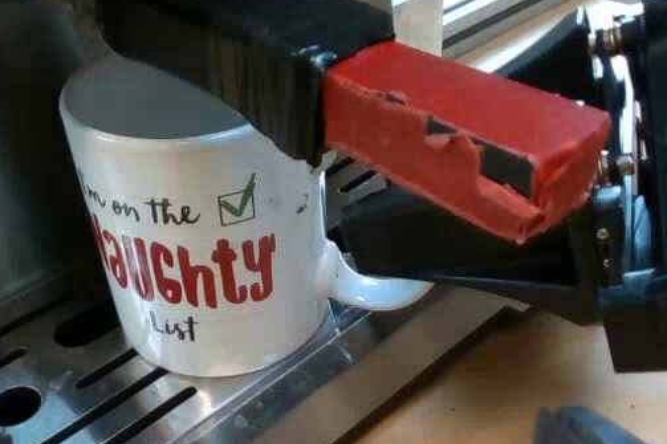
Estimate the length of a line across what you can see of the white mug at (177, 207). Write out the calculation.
Physical size ≈ 11.9 cm
Opposite edges: (64, 90), (304, 339)
Size in the image = sqrt((304 - 64)^2 + (339 - 90)^2) = 346 px
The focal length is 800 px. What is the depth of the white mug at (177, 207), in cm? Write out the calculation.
Distance from the camera = focal length * physical size / size in the image = 800 * 11.9 / 346 = 27.5 cm
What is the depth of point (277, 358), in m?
0.292
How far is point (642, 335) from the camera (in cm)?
16.4
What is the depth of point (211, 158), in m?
0.232
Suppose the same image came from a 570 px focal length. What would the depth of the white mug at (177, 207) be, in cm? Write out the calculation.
Distance from the camera = focal length * physical size / size in the image = 570 * 11.9 / 346 = 19.6 cm
